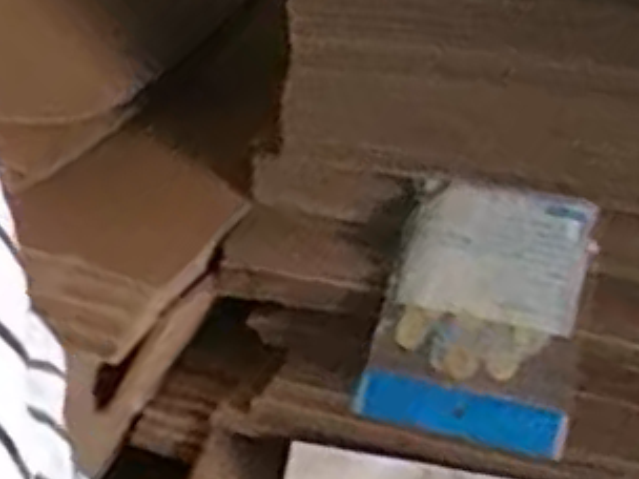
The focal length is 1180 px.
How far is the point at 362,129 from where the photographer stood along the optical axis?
817 millimetres

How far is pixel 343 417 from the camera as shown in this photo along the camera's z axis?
82.1 centimetres

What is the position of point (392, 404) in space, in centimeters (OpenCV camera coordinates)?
(4.9, 11.1, 79.4)

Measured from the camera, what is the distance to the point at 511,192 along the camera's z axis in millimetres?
774

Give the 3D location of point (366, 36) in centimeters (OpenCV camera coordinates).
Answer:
(3.2, -13.7, 79.9)

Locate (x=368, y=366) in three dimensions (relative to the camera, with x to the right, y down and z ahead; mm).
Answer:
(34, 86, 799)

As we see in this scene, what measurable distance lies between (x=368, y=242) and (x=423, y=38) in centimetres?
14.5

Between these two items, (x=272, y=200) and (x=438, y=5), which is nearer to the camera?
(x=438, y=5)

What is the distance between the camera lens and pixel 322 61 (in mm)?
808

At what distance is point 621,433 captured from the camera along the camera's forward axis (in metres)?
0.778

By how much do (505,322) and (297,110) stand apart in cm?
21.1

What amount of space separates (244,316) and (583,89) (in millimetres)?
304

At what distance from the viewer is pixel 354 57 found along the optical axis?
2.654ft

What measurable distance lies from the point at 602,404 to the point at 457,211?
16.3 cm

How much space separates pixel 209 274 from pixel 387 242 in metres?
0.134

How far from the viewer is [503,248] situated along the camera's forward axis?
0.766 m

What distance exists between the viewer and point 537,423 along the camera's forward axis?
742 millimetres

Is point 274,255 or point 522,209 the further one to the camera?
point 274,255

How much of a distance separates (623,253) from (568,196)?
0.170 ft

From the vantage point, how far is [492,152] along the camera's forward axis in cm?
79.1

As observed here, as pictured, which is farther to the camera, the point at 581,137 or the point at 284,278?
the point at 284,278
